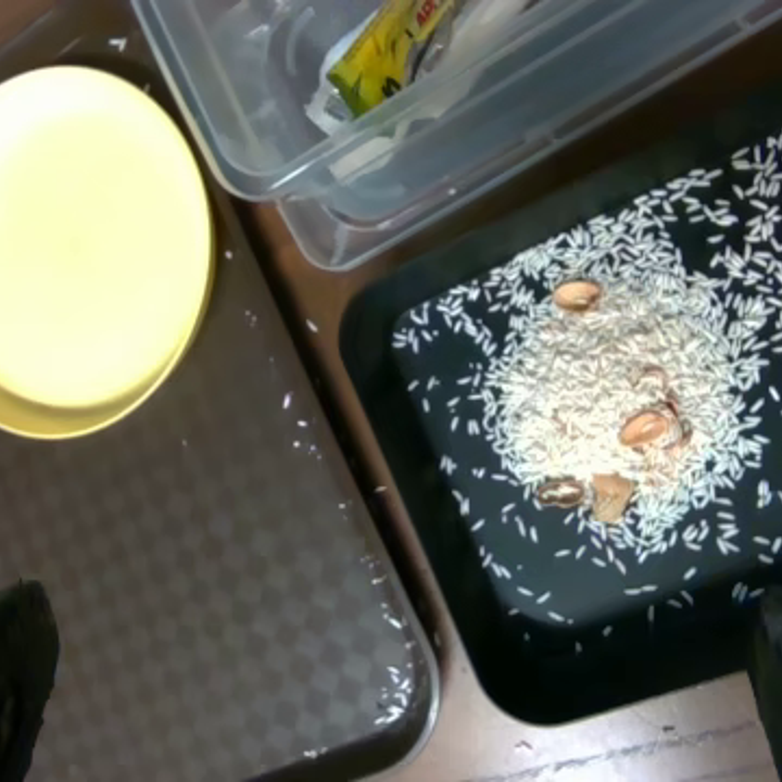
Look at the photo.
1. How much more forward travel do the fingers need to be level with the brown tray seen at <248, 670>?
18.3cm
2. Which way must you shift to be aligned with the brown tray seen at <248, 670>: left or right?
left
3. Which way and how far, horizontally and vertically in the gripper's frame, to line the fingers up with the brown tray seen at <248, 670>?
left 7.2cm / down 19.7cm
